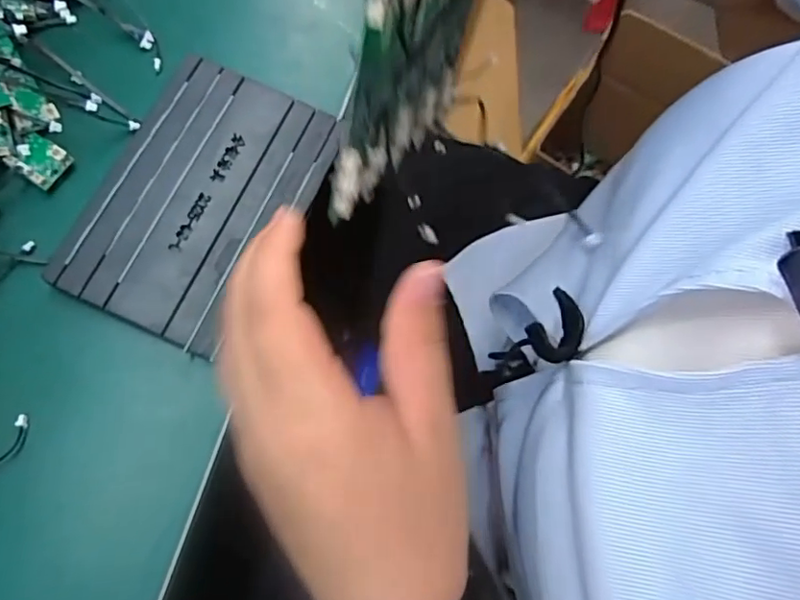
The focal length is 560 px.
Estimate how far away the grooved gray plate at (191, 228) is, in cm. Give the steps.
Endpoints: (273, 89), (122, 321)
Physical size ~ 14.2 cm
Size in pixels = sqrt((273 - 122)**2 + (321 - 89)**2) = 277 px
Depth = focal length * physical size / size in pixels = 560 * 14.2 / 277 = 28.7 cm
